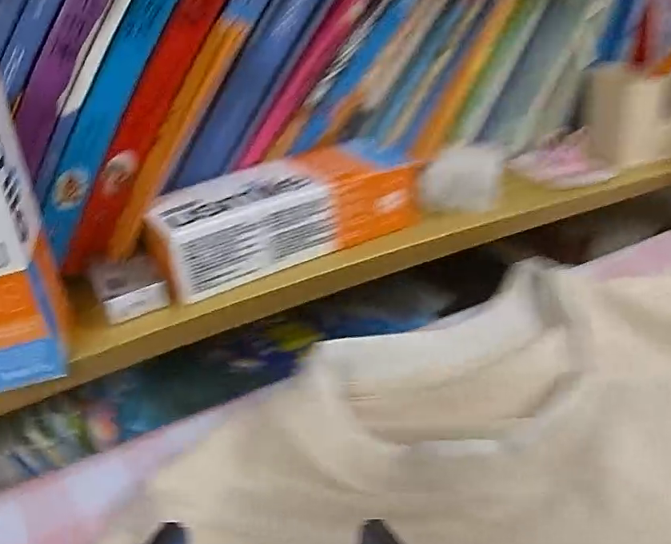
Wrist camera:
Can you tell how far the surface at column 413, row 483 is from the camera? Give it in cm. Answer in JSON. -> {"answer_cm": 22.6}
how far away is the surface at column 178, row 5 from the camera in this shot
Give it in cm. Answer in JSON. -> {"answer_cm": 28.5}
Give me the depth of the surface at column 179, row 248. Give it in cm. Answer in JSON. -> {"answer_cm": 28.1}
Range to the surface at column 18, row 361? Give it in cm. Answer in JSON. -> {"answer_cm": 23.8}
